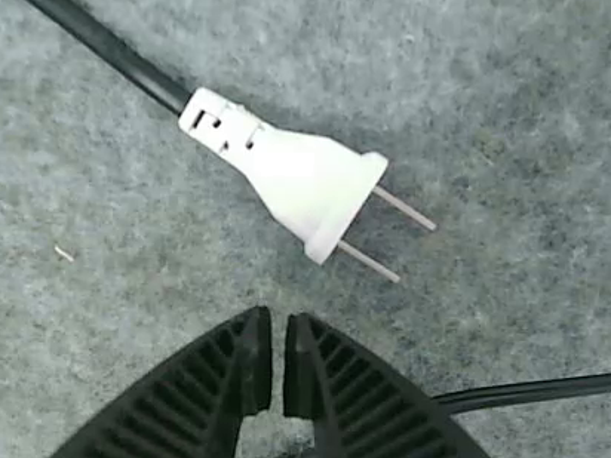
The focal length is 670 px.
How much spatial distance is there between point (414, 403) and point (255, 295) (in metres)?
0.05

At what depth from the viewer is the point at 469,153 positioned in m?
0.14

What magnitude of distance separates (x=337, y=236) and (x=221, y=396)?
0.04 m

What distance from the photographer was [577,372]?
0.15 metres

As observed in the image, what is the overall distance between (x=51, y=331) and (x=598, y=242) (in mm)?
117

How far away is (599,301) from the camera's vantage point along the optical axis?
0.15m

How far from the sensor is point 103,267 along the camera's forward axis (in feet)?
0.46

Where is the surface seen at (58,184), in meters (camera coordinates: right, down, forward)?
(-0.050, -0.009, 0.137)

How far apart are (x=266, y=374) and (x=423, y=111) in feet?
0.20

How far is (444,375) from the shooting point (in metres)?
0.15

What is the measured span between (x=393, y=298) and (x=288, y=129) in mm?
42

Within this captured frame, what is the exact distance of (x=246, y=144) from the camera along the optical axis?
13.1 centimetres

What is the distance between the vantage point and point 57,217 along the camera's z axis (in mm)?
138

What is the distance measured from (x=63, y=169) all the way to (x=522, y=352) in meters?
0.10

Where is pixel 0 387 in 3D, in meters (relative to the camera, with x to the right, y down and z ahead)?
(-0.063, 0.033, 0.141)

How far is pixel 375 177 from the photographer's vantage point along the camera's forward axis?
0.416 ft

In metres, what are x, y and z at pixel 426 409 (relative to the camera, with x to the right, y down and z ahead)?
(0.018, 0.027, 0.101)

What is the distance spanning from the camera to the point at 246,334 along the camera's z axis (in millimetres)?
120
